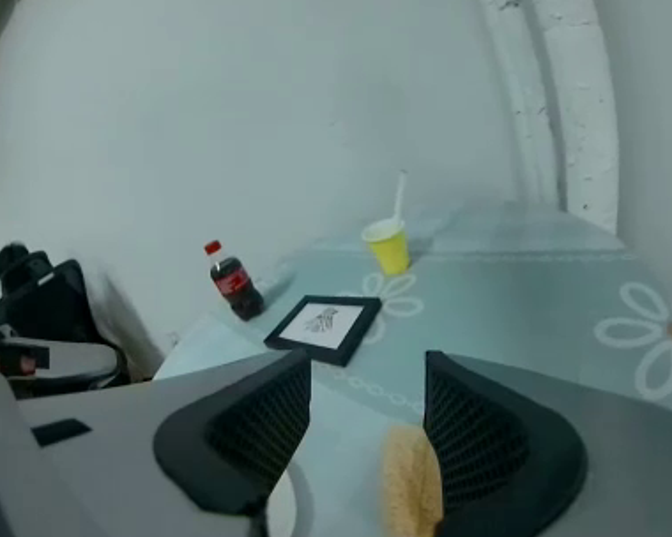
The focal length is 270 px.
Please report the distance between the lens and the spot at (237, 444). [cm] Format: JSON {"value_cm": 6.7}
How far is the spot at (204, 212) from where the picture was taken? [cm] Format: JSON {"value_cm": 99.2}
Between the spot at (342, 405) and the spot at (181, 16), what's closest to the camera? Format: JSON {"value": "spot at (342, 405)"}
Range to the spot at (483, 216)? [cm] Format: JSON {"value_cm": 47.6}
